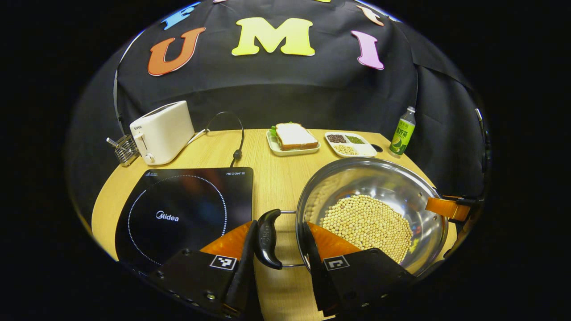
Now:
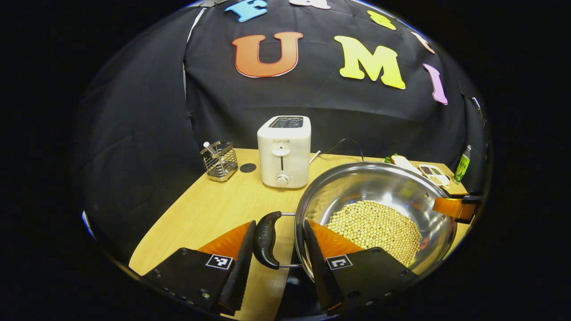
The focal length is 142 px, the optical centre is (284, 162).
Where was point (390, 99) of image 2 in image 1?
[292, 67]
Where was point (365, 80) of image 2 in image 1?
[260, 54]
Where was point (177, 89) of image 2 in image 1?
[114, 97]
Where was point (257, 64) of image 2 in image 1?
[162, 63]
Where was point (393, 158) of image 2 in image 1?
[280, 126]
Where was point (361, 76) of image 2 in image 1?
[255, 50]
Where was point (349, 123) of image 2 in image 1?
[241, 98]
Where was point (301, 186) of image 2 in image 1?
[165, 162]
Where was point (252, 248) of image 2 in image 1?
on the gripper
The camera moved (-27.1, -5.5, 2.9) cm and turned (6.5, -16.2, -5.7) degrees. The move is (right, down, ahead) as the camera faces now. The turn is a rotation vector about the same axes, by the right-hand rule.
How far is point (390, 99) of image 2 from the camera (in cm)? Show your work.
Match in image 1: (292, 67)
Lens distortion: too large to triangulate
Depth ~ 45.4 cm
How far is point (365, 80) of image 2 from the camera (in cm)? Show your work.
Match in image 1: (260, 54)
Lens distortion: too large to triangulate
Depth ~ 44.1 cm
